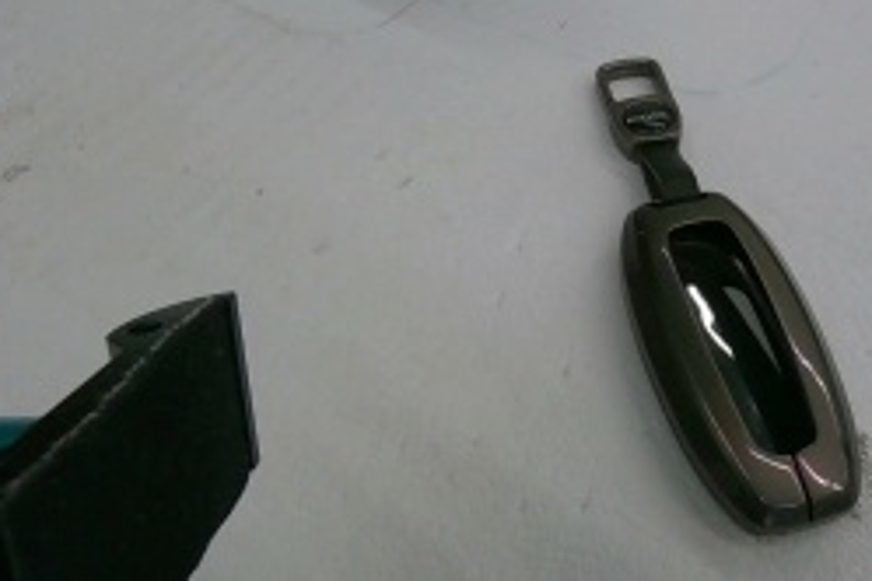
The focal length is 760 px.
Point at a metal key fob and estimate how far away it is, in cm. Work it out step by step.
Location: (744, 372)
Endpoints: (634, 324), (783, 264)
Apparent size = sqrt((783 - 634)^2 + (324 - 264)^2) = 161 px
True size: about 3.9 cm
Depth = focal length * true size / apparent size = 760 * 3.9 / 161 = 18.4 cm
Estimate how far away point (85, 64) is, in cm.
27.1
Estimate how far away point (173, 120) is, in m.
0.25
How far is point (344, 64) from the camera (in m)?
0.27
